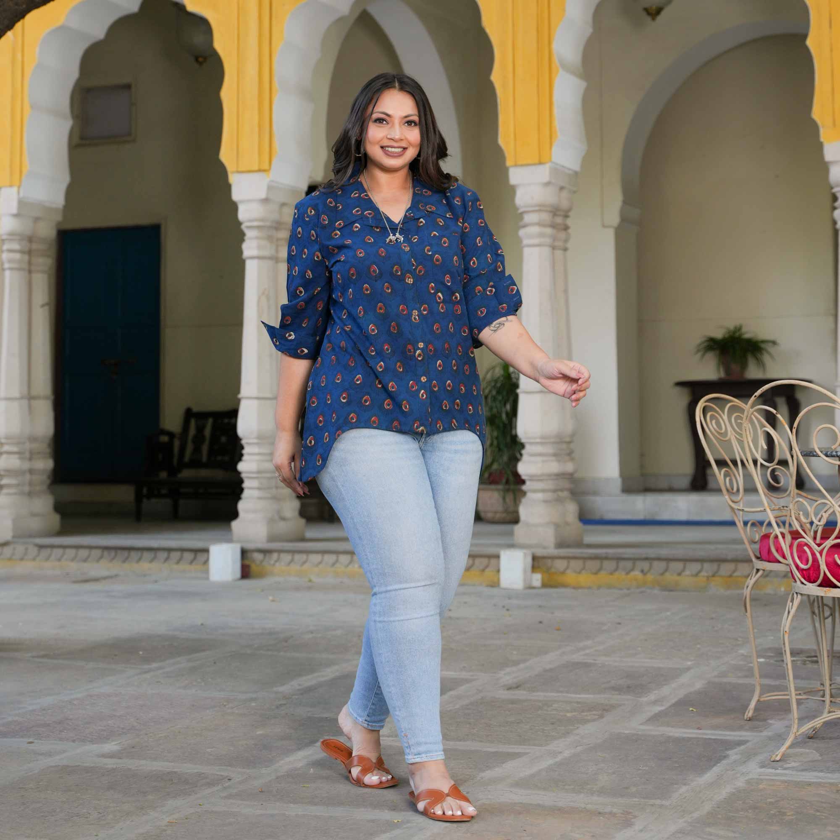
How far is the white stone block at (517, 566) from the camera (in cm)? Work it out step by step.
Endpoints: (516, 548), (516, 589)
Real span ≈ 22.9 cm
Span in the image = 589 - 548 = 41 px
Focal length ≈ 1280 px
Distance from the camera = focal length × real span / span in the image = 1280 × 22.9 / 41 = 714.9 cm
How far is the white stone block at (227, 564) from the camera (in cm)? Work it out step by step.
Endpoints: (225, 542), (225, 581)
Real span ≈ 23.1 cm
Span in the image = 581 - 542 = 39 px
Distance from the camera = focal length × real span / span in the image = 1280 × 23.1 / 39 = 758.2 cm
